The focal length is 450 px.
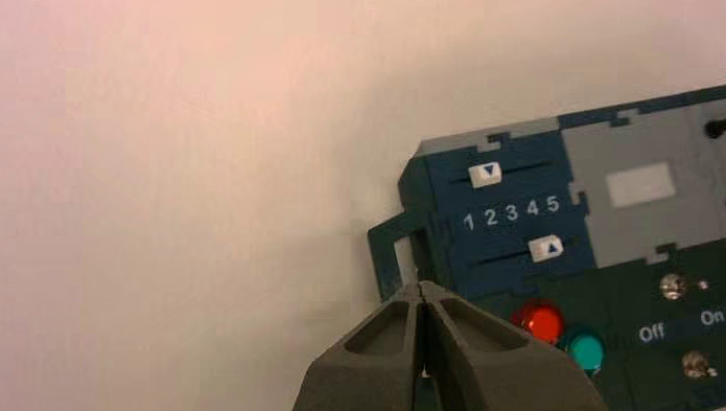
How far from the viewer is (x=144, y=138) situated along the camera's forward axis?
38.5 centimetres

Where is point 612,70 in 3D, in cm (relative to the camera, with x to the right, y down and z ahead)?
(23.4, -12.7, 41.2)

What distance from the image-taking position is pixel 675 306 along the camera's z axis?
294 millimetres

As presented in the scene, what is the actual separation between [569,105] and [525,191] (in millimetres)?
154

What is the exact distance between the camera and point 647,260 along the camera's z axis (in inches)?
11.76

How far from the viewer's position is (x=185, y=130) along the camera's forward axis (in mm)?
387

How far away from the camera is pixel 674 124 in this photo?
0.32 meters

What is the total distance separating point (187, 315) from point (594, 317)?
0.994ft

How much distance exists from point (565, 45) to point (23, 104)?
1.549ft

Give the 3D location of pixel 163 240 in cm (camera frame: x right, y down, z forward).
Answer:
(-16.0, 2.8, 37.2)

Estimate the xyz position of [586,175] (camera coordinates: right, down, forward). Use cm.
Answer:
(15.6, -2.1, 30.7)

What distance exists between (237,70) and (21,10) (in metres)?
0.18

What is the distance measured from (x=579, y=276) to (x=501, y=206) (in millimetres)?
71

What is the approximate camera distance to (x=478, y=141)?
1.004 ft

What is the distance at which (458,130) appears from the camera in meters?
0.40

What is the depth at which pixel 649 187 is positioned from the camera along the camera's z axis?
30.8cm

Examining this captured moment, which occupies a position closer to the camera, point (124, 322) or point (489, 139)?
point (489, 139)

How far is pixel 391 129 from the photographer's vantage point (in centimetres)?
39.5

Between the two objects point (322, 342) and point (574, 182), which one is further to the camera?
point (322, 342)

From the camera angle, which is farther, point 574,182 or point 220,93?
point 220,93

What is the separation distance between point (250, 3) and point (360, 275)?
25.7cm
